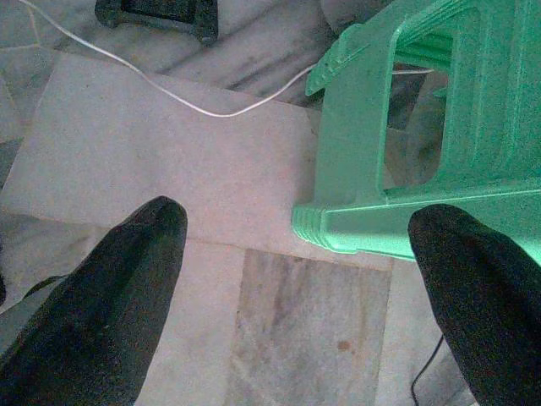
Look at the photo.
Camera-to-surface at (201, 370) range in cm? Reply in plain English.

It's about 67.6 centimeters away.

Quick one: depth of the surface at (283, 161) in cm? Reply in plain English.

It's roughly 70.3 centimeters from the lens.

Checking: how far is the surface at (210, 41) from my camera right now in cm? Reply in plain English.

Approximately 65.9 centimeters.

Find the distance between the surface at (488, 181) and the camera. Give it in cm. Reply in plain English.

Somewhere near 29.8 centimeters.

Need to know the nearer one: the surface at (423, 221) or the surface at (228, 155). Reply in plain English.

Closer: the surface at (423, 221)

